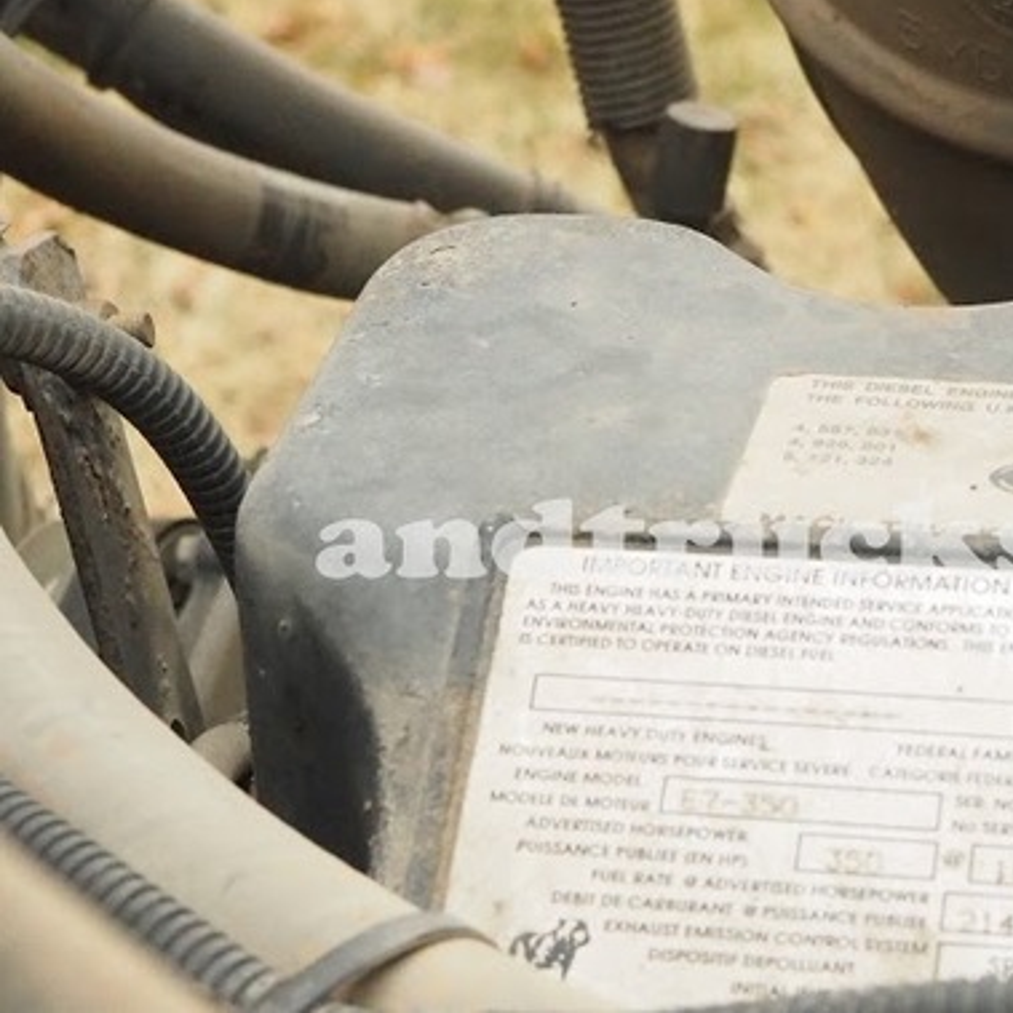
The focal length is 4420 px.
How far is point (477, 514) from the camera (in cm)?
56.9
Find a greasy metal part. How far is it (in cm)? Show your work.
Position in the image: (693, 164)
Edges: (682, 225), (704, 102)
Span in pixels = sqrt((704 - 682)**2 + (225 - 102)**2) = 125 px
True span ~ 2.3 cm
Depth = focal length * true span / span in pixels = 4420 * 2.3 / 125 = 81.3 cm
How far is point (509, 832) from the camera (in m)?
0.539
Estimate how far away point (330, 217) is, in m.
0.795
